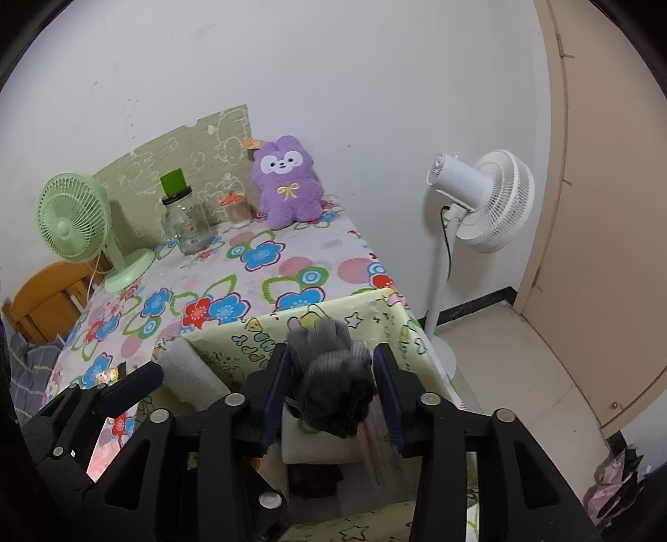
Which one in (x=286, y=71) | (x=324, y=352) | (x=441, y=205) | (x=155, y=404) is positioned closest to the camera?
(x=324, y=352)

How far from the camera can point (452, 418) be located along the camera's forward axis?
0.216 feet

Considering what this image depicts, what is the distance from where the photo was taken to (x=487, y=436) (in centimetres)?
6.0

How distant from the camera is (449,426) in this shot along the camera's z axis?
2.47 inches

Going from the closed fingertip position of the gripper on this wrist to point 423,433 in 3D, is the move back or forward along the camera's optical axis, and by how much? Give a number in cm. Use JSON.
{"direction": "back", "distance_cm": 6.3}

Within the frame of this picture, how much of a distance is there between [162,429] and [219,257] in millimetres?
463

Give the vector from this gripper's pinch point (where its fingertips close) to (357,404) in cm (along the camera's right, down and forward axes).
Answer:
(1.0, 1.4, -2.7)

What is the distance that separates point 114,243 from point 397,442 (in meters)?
0.704

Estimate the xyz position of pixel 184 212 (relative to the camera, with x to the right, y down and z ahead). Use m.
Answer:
(-0.306, -0.152, 0.459)

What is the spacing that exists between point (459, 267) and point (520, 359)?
1.745 ft

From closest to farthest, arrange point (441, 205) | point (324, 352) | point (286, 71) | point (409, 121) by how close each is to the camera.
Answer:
point (324, 352) < point (286, 71) < point (409, 121) < point (441, 205)

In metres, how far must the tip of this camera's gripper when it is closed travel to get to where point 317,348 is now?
0.021

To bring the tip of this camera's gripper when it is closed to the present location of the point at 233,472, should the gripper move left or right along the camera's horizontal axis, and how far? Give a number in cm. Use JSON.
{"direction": "left", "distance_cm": 2.6}

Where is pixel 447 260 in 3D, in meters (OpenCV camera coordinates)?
(0.332, -0.073, 0.685)

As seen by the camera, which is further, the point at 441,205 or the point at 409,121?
the point at 441,205

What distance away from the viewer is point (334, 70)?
45.4 cm

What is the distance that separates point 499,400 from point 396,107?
108.1cm

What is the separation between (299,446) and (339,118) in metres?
0.649

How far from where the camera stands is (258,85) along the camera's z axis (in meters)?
0.444

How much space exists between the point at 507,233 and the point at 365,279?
0.388m

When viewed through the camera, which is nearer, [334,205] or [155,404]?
[155,404]

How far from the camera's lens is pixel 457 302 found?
1062mm

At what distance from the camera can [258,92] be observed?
45.6 centimetres

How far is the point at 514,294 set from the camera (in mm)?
1097

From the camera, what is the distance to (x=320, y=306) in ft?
0.593

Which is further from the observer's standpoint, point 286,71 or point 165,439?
point 286,71

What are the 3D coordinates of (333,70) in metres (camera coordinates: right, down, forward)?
(0.005, -0.515, 0.454)
